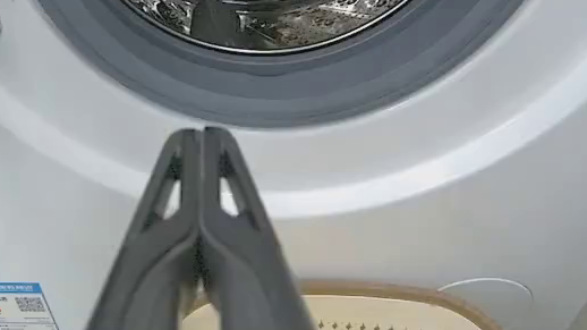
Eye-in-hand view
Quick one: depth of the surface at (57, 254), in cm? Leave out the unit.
48.5

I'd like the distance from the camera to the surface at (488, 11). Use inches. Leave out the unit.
14.7

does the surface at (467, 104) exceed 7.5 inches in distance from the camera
yes

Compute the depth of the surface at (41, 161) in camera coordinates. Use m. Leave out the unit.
0.408

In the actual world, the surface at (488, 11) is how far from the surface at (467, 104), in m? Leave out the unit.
0.076

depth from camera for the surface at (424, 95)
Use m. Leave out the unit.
0.418

